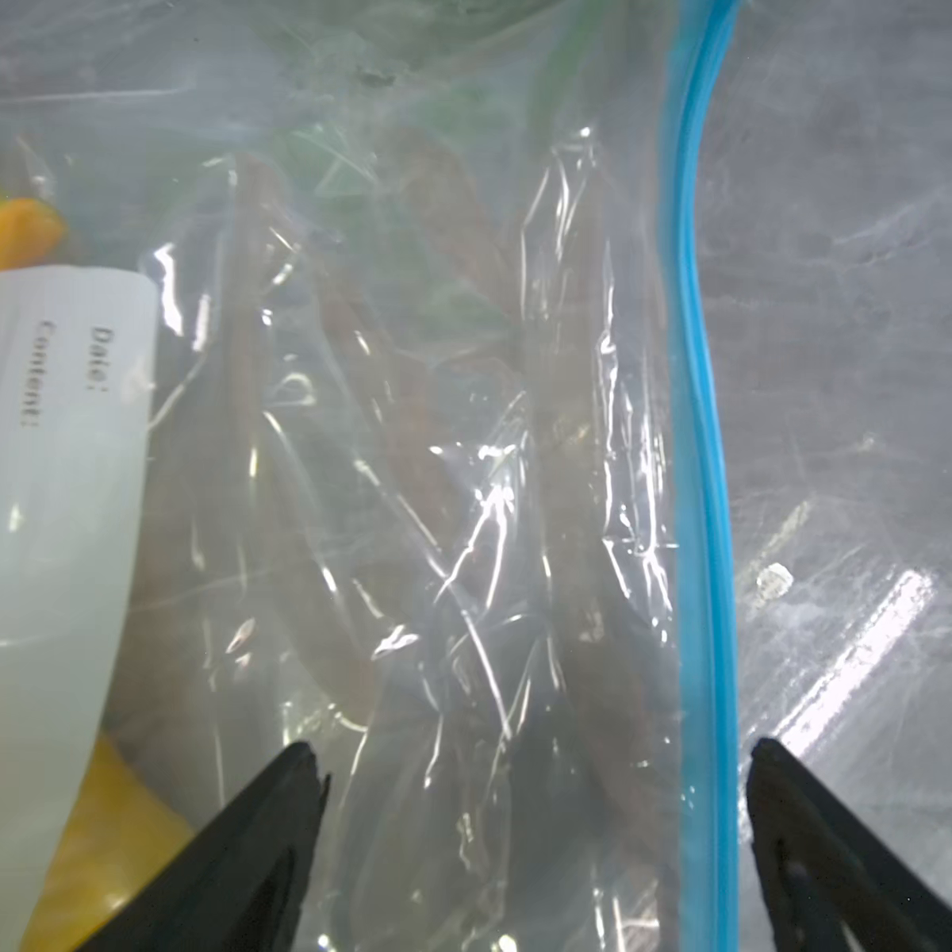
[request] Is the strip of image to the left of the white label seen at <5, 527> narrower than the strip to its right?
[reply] yes
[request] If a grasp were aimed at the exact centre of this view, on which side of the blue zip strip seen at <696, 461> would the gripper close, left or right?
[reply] left
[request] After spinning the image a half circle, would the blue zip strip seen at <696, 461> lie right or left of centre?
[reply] left
